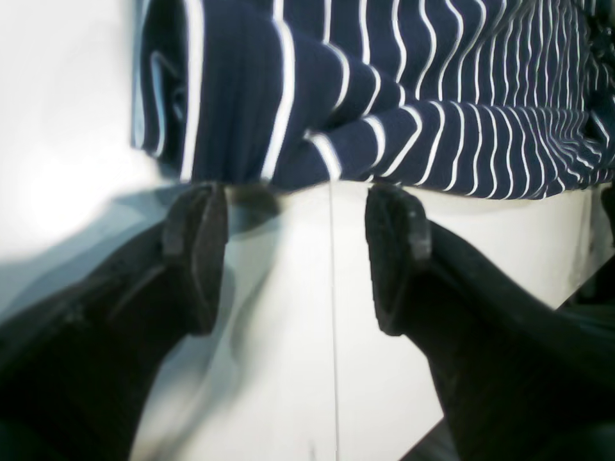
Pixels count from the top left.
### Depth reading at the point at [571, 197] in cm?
Along the camera's viewing axis, the point at [571, 197] is 39.9 cm out.

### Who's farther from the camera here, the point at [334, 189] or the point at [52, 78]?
Of the two, the point at [334, 189] and the point at [52, 78], the farther is the point at [334, 189].

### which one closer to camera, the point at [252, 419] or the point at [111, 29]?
Of the two, the point at [252, 419] and the point at [111, 29], the one nearest the camera is the point at [111, 29].

